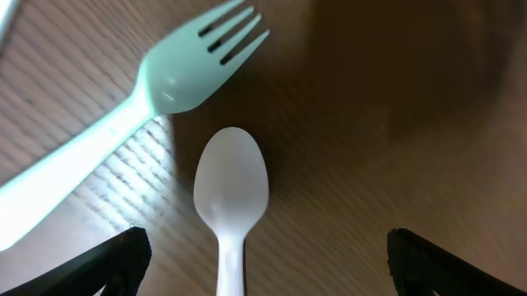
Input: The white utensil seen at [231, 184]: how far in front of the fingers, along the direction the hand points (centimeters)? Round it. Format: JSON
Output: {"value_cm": 4}
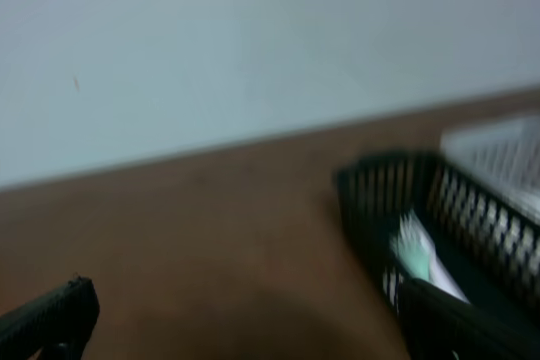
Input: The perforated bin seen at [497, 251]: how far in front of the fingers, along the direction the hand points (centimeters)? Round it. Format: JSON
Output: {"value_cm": 17}
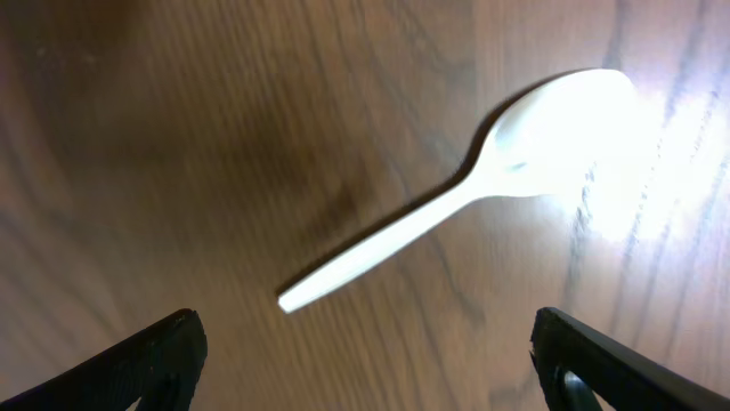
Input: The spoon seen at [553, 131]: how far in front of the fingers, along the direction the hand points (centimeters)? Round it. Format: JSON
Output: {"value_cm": 7}
